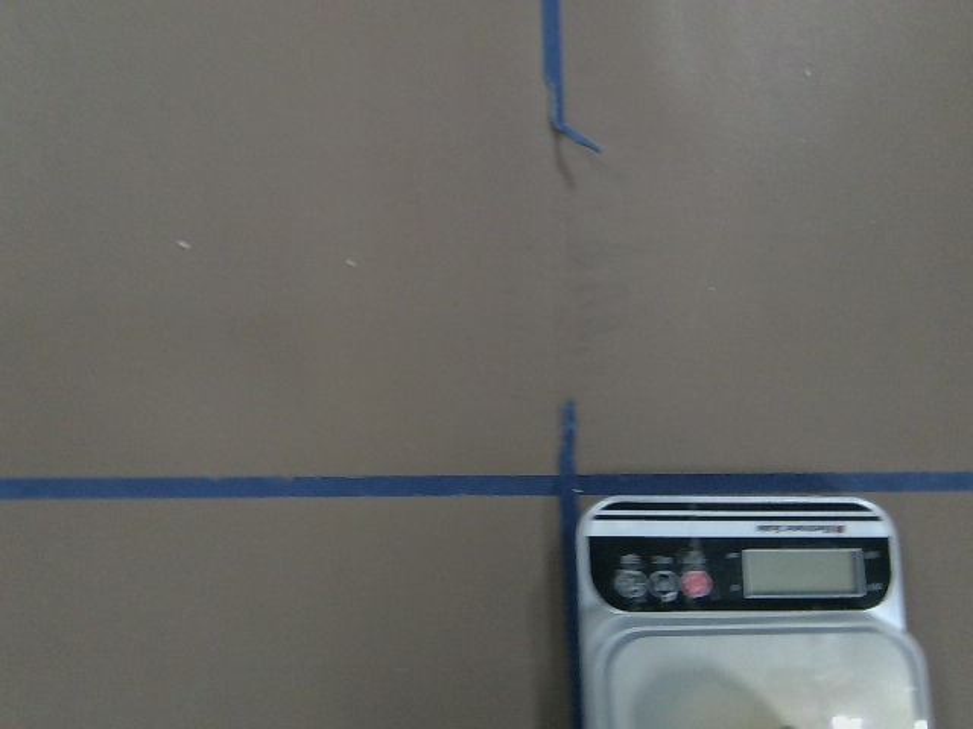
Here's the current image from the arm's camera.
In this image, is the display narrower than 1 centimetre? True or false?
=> false
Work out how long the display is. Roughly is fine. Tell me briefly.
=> I make the display about 6 centimetres.
